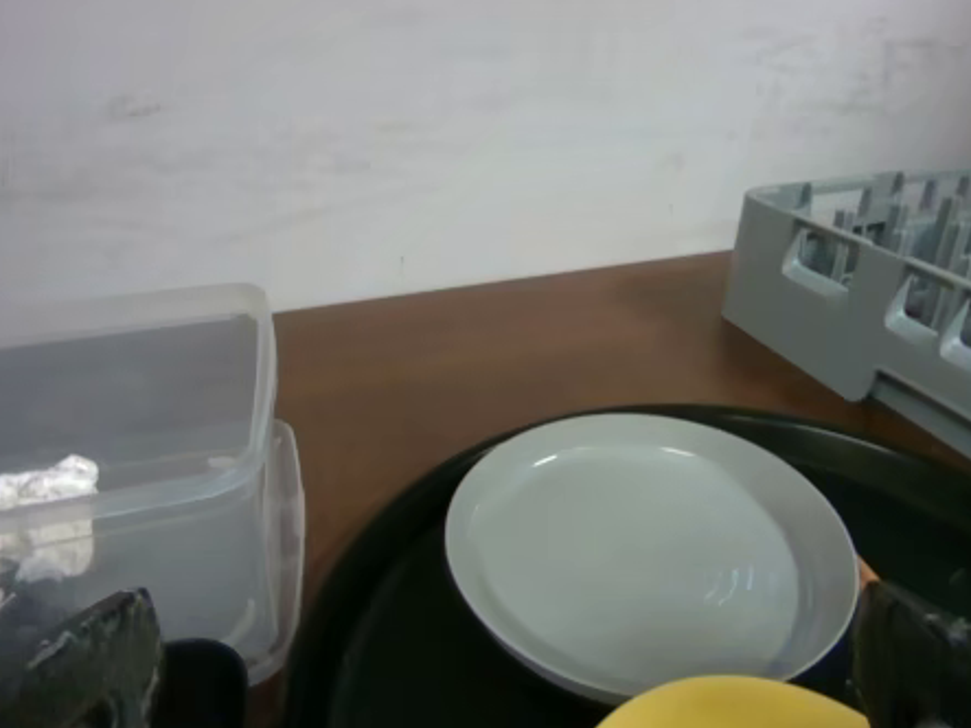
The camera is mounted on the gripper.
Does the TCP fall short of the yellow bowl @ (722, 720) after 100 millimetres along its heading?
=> No
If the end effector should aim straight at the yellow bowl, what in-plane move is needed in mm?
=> 68 millimetres to the right / 128 millimetres down
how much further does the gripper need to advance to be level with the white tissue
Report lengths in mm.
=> 108 millimetres
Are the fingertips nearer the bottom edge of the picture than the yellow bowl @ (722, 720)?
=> No
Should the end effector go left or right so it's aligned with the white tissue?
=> Left
